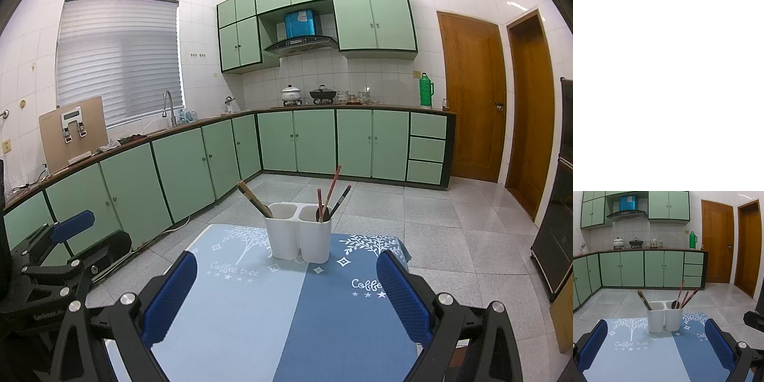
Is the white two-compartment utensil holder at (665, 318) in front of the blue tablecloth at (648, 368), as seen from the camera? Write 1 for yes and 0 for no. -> 0
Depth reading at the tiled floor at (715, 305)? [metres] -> approximately 1.82 m
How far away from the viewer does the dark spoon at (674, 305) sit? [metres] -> approximately 0.53 m
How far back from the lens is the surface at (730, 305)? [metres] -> approximately 1.81 m
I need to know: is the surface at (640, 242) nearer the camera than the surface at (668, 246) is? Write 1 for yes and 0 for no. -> 1
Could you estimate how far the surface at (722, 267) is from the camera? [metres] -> approximately 2.83 m
